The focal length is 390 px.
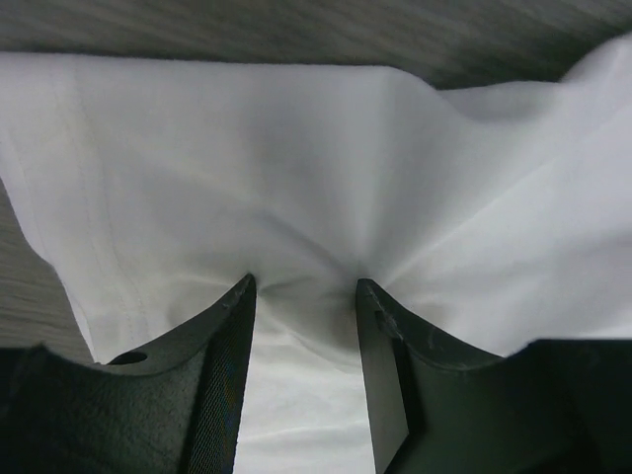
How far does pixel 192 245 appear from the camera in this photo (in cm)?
13.6

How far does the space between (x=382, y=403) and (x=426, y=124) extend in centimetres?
8.3

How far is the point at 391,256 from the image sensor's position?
143 mm

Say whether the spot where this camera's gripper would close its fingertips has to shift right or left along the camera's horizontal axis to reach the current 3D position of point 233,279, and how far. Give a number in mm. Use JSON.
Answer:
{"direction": "left", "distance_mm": 28}

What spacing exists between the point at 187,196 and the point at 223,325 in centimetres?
5.2

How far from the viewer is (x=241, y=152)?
0.123 m

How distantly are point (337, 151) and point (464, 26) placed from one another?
0.172 ft

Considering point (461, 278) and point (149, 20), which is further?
point (461, 278)

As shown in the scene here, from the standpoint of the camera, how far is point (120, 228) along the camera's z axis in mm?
130

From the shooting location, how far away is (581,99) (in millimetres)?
118

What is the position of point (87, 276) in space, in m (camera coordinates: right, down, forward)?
(-0.083, 0.013, 0.139)

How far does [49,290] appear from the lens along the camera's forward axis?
0.141 meters

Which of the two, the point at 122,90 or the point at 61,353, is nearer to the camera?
the point at 122,90

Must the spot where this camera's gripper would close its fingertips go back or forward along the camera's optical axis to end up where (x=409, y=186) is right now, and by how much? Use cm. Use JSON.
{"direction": "back", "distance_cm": 1.9}

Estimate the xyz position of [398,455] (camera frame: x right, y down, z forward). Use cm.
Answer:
(1.8, 4.7, 8.3)

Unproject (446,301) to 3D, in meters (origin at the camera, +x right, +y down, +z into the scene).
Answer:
(0.053, 0.025, 0.157)

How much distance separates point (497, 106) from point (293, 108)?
0.207ft

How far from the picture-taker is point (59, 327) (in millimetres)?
150

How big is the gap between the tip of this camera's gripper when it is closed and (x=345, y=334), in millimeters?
27

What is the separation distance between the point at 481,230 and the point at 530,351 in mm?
110

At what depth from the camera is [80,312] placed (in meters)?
0.146

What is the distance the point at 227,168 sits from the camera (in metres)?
0.124

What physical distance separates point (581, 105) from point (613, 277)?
0.080 meters

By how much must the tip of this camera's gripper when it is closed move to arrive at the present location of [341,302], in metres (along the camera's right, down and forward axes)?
(0.013, 0.007, 0.003)

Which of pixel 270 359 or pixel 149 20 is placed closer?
pixel 149 20
